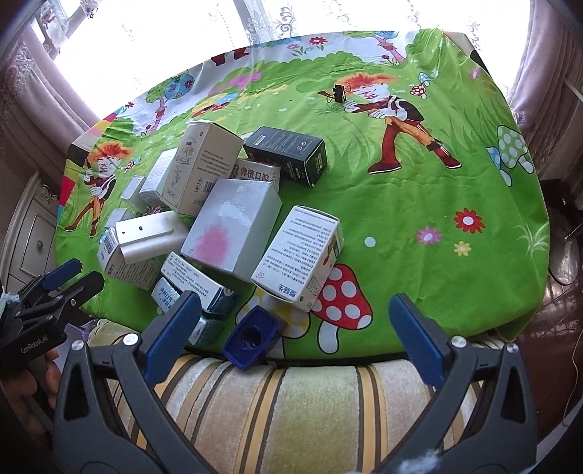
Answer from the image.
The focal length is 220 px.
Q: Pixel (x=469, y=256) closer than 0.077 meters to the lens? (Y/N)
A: N.
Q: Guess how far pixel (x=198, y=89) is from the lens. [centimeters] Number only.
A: 47.4
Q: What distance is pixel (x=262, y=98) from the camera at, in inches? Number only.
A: 14.3
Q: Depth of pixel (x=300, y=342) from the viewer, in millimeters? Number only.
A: 162
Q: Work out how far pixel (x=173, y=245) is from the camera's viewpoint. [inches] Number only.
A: 8.0
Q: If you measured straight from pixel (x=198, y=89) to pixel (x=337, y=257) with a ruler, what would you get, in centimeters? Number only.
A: 56.4
